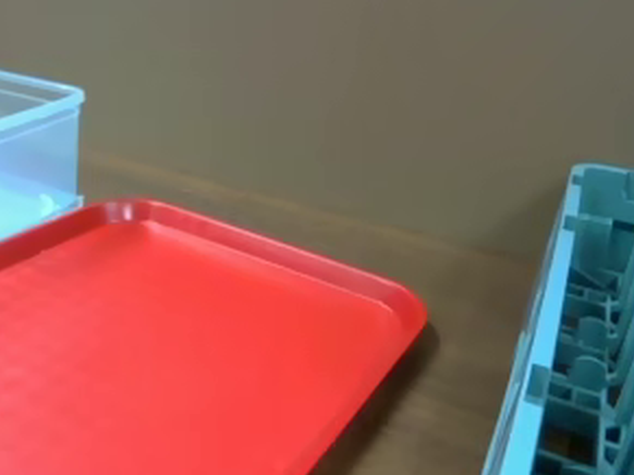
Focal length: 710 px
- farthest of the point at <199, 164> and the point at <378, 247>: The point at <199, 164>.
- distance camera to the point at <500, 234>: 62 centimeters.
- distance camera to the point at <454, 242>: 64 centimeters.
